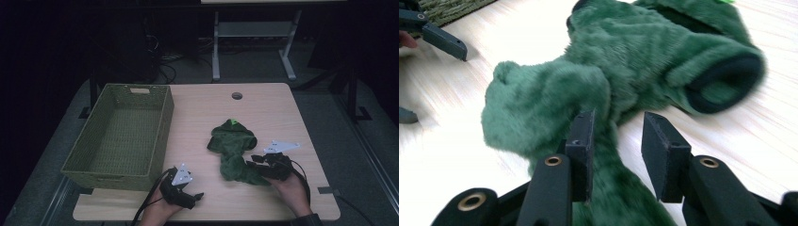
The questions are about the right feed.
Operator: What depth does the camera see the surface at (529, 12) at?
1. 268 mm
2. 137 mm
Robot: 1. 268 mm
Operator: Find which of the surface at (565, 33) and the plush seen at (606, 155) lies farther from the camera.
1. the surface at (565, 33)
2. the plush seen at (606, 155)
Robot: 1. the surface at (565, 33)
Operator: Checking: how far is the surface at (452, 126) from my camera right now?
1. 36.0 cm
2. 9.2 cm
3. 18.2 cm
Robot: 3. 18.2 cm
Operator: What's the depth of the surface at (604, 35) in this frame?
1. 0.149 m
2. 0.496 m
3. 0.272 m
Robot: 1. 0.149 m
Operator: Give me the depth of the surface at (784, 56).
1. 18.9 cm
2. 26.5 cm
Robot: 1. 18.9 cm
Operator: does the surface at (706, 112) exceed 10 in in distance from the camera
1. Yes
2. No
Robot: 2. No
